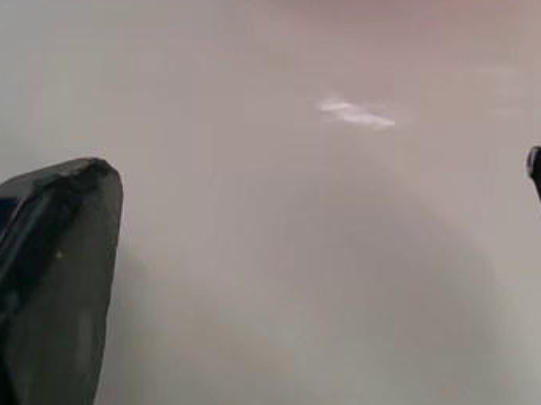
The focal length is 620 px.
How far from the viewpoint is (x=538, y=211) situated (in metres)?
0.112

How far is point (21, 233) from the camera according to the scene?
0.226 feet

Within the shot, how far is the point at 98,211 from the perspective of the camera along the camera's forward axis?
0.088 m

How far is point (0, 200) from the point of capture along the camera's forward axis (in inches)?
2.80
